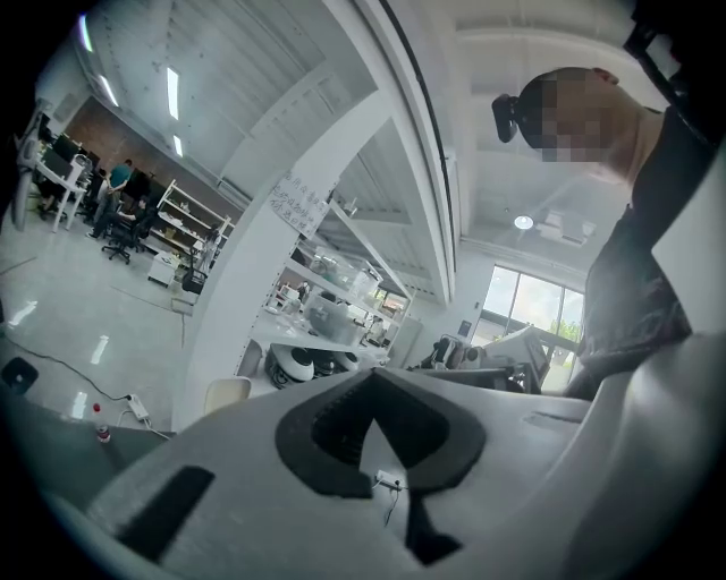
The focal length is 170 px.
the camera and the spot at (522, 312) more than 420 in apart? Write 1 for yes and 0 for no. 0
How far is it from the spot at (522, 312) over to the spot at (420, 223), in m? Roughly 5.11 m
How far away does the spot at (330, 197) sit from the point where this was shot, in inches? Roughly 37 in
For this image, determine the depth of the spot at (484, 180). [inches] Roughly 142 in
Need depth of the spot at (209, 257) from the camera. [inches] Roughly 134 in
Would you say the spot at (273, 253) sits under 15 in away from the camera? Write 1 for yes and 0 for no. 0
